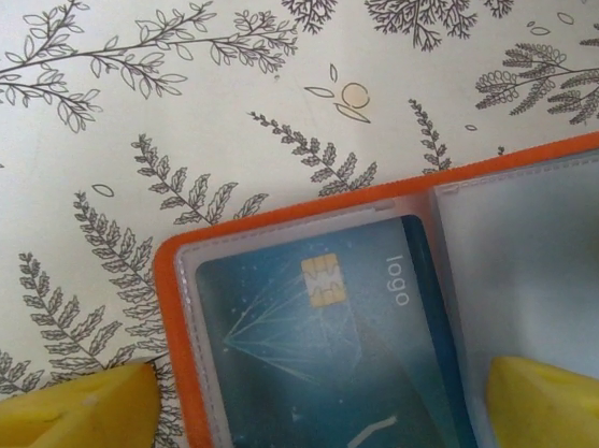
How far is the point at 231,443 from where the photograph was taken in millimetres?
90

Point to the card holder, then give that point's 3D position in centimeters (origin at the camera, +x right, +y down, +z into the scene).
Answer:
(172,293), at (-2.9, 1.6, 9.6)

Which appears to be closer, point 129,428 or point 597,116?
point 129,428

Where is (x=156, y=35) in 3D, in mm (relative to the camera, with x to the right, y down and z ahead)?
(-37, -48, 109)

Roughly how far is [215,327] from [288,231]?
0.087ft

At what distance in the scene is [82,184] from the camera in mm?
101

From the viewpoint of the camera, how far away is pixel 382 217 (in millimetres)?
98

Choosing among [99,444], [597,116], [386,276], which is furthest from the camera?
[597,116]

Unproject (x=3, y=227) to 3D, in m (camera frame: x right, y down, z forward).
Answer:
(-0.068, 0.001, 0.098)

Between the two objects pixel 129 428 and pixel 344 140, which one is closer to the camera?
pixel 129 428

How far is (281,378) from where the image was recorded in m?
0.09

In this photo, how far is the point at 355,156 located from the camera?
0.11 metres

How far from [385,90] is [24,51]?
0.09 meters

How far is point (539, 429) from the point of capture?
2.78 inches

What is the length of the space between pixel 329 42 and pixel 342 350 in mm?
81

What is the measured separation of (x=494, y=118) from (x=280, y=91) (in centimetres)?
6.0

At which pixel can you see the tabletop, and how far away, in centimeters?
(107,111), 10.5 centimeters

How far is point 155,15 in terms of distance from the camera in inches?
4.31

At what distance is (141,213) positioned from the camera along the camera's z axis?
0.10 meters

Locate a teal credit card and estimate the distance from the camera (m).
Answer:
[321, 346], 0.091 m
